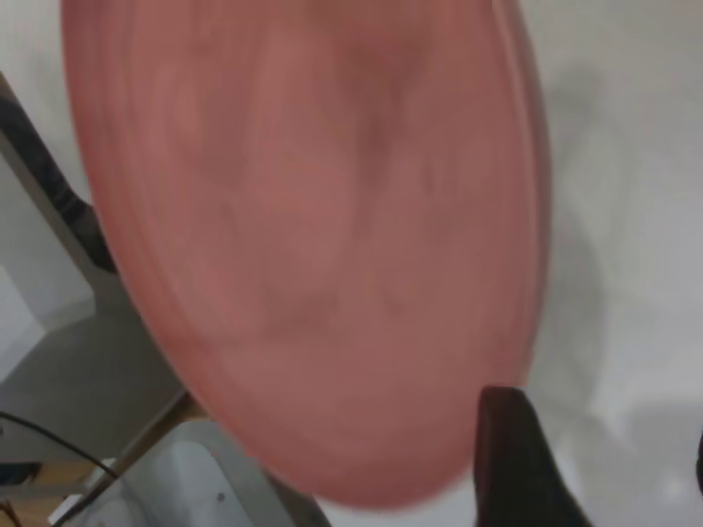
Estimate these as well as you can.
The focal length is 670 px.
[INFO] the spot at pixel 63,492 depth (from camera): 68.8 in
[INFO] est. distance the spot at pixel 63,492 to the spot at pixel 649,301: 70.1 in
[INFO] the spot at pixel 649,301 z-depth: 11.7 in
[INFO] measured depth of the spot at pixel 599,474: 11.4 in
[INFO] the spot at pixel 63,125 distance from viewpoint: 18.5 in
